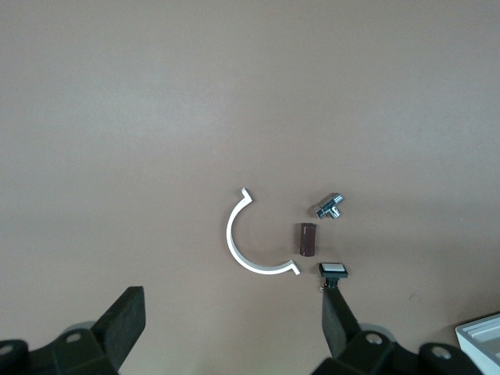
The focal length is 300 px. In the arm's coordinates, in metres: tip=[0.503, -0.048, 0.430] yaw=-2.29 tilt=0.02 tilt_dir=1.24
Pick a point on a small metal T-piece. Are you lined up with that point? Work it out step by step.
Small metal T-piece: pixel (326, 207)
Where the gripper would land: (251, 202)
Gap right in the picture ≈ 0.145 m
Gap up in the picture ≈ -0.011 m
Picture right, in the arm's axes = (cos(yaw), sin(yaw)) = (cos(-2.29), sin(-2.29)) = (-0.659, -0.752)
Picture up, in the arm's axes = (-sin(yaw), cos(yaw)) = (0.752, -0.659)
Move = gap right × picture right + gap up × picture up = 0.145 × (-0.659, -0.752) + (-0.011) × (0.752, -0.659) = (-0.104, -0.102) m
New position = tip + move = (0.503, -0.048) + (-0.104, -0.102) = (0.399, -0.150) m
Length of the move = √((-0.104)² + (-0.102)²) = 0.146 m
Lined up (within 0.02 m)? 0.146 ≥ 0.02, so no
